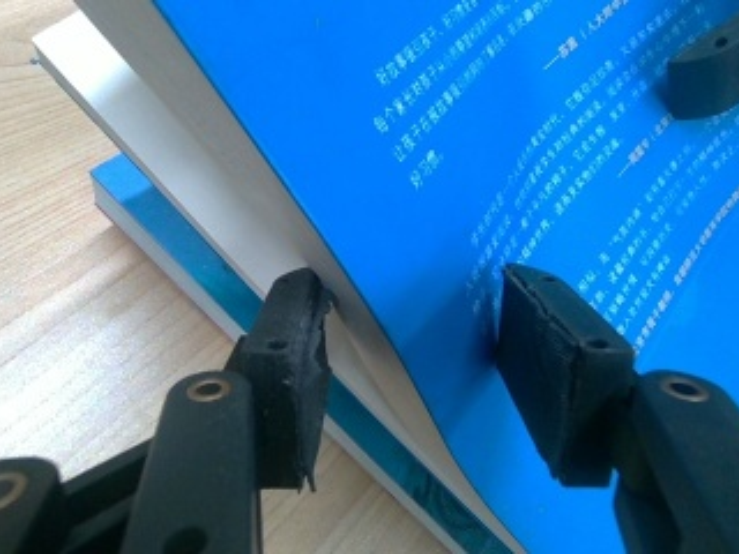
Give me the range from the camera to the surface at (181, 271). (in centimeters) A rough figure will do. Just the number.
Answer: 18
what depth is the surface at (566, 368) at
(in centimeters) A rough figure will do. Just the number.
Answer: 7
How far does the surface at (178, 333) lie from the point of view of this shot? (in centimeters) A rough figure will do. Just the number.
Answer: 20
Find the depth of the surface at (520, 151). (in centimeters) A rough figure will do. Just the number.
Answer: 13
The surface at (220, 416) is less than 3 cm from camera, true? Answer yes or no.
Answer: No.
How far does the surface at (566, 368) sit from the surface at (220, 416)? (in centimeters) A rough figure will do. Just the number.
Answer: 5
